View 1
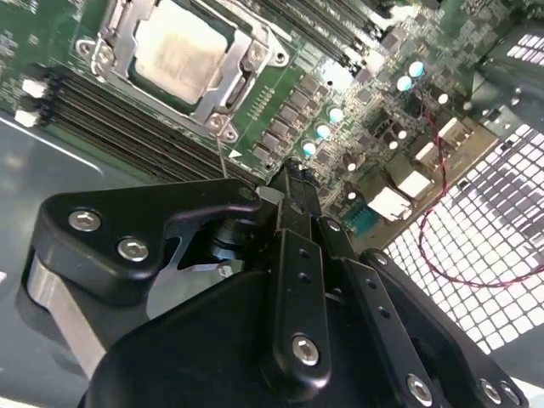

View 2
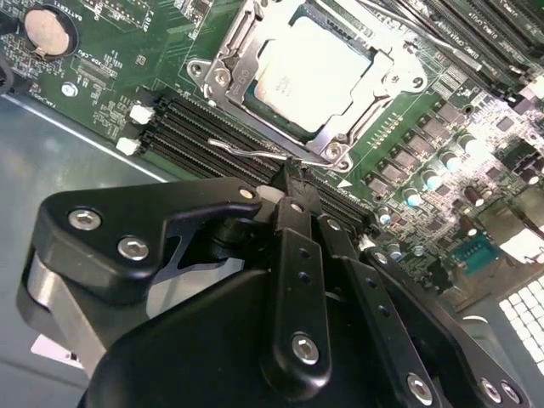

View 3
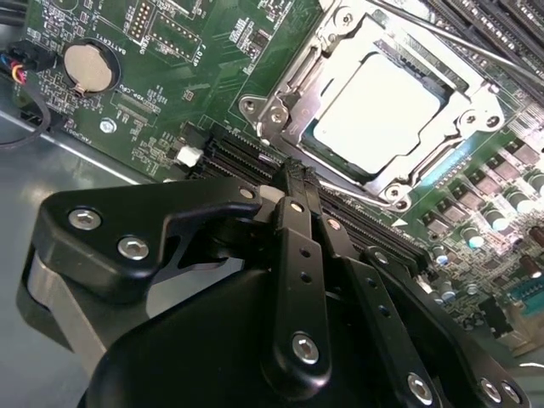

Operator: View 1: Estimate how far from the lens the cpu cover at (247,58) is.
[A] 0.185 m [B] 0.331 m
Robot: A
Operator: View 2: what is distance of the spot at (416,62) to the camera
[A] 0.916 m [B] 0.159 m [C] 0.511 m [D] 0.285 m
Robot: B
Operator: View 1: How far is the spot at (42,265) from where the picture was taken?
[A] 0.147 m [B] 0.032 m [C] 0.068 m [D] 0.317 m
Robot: C
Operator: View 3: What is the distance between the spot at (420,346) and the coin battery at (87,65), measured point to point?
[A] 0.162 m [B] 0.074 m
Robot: A
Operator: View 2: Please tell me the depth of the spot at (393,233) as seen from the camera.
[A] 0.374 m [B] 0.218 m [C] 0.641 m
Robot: B
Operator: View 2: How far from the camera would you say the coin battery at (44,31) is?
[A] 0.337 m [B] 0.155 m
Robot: B
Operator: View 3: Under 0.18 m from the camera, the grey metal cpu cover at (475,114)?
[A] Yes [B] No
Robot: A
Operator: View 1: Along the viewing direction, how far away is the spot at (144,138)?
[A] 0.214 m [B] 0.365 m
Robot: A
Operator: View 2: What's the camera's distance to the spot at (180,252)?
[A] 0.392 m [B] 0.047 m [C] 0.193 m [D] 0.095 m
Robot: D
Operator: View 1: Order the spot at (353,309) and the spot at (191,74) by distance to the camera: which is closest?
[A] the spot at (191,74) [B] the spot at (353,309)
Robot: B
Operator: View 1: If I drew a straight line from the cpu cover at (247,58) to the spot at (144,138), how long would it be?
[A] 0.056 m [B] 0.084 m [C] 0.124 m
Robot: B
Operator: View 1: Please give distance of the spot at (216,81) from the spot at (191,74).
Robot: 0.014 m
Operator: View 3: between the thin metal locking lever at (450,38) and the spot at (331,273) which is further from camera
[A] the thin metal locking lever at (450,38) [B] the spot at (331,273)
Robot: A
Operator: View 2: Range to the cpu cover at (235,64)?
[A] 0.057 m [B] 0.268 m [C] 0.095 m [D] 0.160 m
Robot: D
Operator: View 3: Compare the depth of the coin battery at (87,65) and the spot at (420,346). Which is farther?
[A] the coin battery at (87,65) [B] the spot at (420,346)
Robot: A
